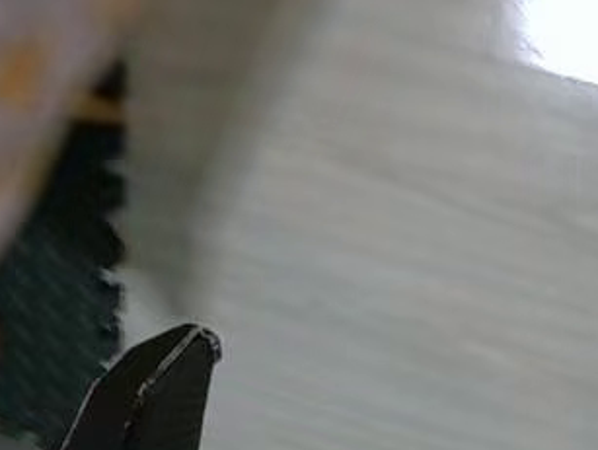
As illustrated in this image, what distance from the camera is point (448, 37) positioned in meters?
0.591

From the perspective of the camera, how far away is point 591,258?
59.8 cm

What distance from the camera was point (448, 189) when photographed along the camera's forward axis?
0.644 meters

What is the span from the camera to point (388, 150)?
2.155 ft

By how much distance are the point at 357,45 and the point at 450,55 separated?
0.078 meters

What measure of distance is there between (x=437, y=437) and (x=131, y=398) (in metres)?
0.708

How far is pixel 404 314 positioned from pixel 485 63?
0.794ft

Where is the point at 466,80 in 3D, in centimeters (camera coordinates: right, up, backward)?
(12.7, 10.9, -59.7)

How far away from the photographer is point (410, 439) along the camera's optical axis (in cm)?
76.5

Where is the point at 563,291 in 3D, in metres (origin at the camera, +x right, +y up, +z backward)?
(0.215, -0.054, -0.627)

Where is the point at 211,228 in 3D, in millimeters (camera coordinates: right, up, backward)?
(-82, -4, -774)

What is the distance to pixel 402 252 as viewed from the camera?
0.686 meters

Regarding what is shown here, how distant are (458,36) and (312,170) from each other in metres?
0.183

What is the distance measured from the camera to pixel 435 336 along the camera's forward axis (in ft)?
2.316

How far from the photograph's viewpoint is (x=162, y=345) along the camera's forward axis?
102 mm

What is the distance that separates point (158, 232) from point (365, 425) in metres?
0.278

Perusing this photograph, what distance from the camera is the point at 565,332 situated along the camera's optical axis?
64.4cm
